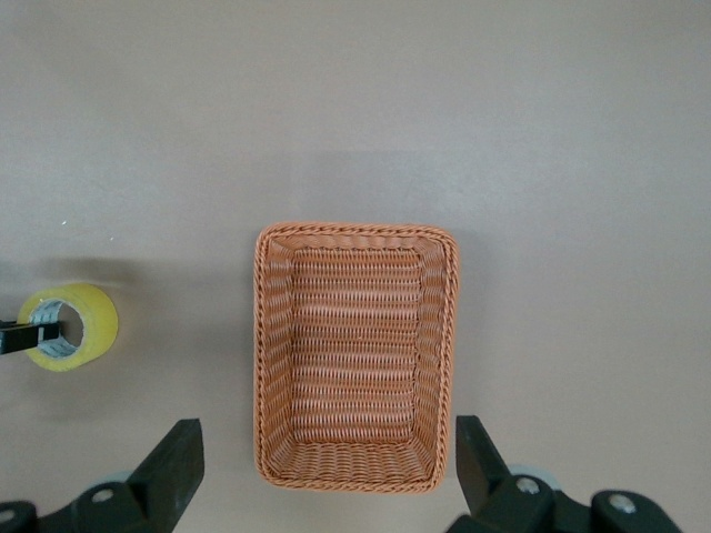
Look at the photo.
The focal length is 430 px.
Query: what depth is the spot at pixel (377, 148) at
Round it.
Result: ~55 centimeters
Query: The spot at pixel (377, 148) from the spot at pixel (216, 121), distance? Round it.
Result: ~21 centimeters
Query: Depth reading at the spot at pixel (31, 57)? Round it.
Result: ~56 centimeters
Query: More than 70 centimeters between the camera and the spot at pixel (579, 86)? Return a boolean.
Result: False
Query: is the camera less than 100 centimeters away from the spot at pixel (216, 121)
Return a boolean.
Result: True
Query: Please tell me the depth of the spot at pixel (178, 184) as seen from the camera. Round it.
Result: ~57 centimeters
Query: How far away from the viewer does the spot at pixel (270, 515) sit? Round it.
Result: ~62 centimeters
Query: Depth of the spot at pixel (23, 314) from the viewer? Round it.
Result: ~56 centimeters
